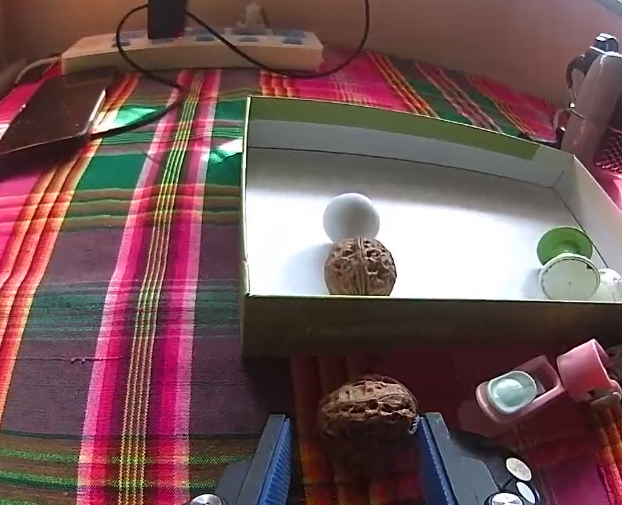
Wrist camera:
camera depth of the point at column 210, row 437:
5 inches.
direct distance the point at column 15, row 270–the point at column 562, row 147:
17 inches.
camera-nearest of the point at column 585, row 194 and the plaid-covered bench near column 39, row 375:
The plaid-covered bench near column 39, row 375.
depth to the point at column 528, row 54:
19 inches.
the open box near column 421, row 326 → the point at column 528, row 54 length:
21 inches.
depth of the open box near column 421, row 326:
6 inches.
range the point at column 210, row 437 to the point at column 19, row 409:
3 inches.
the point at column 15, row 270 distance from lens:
6 inches.
